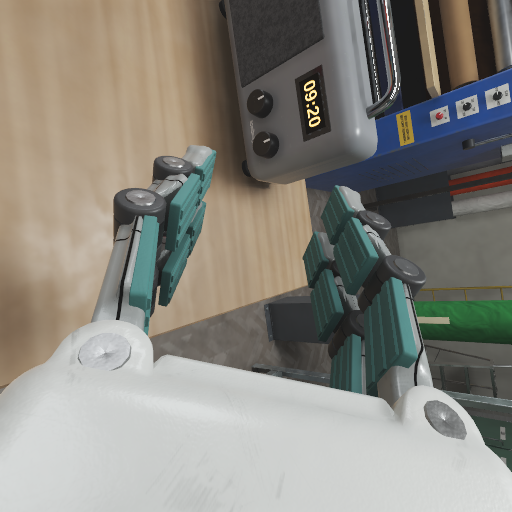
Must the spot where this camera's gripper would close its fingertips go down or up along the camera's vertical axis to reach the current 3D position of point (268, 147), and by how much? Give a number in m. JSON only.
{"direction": "up", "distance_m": 0.103}

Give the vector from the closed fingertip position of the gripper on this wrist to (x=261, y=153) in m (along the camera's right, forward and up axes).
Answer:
(0.003, 0.189, 0.099)

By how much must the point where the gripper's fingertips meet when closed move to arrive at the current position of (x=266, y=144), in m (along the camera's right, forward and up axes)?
(0.008, 0.183, 0.107)

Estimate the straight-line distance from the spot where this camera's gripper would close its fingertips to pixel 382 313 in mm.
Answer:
74

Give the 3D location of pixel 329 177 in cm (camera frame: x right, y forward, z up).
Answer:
(43.9, 182.1, 46.9)

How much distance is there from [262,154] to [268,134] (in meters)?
0.021

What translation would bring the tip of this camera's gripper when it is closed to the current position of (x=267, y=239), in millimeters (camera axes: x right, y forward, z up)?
(12, 272, 9)

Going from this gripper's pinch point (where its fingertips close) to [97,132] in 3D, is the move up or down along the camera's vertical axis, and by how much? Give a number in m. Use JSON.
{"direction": "up", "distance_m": 0.088}

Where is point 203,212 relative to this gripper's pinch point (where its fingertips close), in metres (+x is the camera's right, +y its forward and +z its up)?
(-0.030, 0.009, 0.008)

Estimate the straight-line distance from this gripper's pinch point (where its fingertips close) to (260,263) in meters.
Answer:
0.255

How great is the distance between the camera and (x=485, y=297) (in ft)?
10.618

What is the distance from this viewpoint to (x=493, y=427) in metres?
2.434

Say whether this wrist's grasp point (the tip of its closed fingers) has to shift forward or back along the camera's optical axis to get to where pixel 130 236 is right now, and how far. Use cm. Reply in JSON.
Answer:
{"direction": "back", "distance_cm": 7.1}

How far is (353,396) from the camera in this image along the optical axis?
6.0 centimetres

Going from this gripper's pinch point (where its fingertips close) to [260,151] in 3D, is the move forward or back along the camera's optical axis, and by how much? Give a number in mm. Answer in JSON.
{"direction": "forward", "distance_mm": 189}

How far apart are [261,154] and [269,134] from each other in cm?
2.2

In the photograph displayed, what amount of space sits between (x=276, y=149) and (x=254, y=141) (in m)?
0.027

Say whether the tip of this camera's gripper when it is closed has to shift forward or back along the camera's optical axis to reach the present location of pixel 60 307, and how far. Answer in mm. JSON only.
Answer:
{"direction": "forward", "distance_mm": 70}

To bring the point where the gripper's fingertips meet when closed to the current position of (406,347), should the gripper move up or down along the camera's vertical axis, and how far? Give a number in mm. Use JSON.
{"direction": "down", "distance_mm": 36}

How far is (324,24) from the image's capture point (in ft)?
0.976
